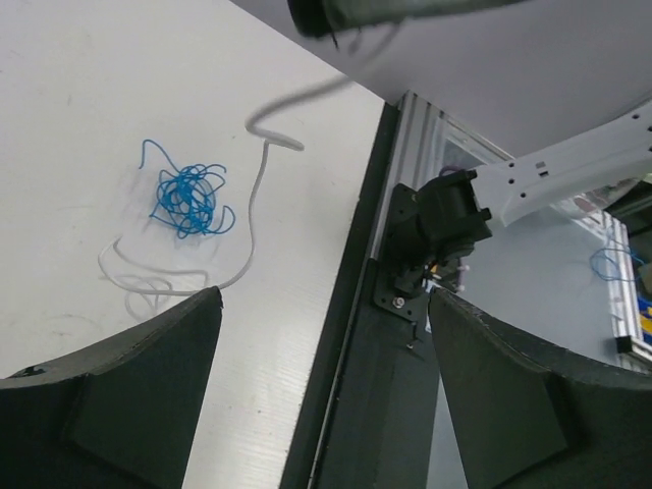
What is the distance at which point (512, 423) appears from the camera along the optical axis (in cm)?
8.3

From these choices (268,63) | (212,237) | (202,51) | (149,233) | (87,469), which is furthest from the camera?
(268,63)

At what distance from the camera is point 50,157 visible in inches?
15.19

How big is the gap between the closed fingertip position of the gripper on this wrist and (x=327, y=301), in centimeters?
32.6

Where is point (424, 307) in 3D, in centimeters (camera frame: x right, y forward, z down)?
(12.6, 52.6, 7.4)

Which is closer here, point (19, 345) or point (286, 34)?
point (19, 345)

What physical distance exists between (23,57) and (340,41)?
432 millimetres

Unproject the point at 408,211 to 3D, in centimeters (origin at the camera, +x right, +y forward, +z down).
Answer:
(11.4, 57.4, -5.7)

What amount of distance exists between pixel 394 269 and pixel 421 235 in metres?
0.063

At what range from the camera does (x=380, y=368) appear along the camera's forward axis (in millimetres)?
467

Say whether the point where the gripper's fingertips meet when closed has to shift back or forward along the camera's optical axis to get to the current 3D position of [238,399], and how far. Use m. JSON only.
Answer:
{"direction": "forward", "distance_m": 0.237}

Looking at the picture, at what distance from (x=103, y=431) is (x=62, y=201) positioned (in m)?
0.380

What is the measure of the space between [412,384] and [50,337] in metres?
0.375

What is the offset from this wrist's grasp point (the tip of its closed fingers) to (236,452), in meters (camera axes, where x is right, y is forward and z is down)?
(-0.084, 0.219, 0.170)

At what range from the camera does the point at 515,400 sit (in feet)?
0.266

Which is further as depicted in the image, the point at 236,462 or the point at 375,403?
the point at 375,403

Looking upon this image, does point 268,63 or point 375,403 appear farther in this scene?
point 268,63

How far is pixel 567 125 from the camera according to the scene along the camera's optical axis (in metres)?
0.688

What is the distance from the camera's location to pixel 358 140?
596 millimetres

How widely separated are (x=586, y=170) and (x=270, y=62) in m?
0.427

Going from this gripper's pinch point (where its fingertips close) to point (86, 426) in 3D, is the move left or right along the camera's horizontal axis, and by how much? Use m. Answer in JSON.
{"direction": "left", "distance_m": 0.040}

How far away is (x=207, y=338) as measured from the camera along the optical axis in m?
0.132

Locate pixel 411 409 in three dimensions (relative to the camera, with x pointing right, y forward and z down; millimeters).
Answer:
(96, 465, 185)

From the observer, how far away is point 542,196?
392 mm

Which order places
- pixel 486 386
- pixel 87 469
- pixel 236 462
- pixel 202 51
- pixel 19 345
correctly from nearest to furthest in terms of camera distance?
pixel 87 469 → pixel 486 386 → pixel 19 345 → pixel 236 462 → pixel 202 51

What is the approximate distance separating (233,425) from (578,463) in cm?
36.3

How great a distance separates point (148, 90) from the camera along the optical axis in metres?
0.462
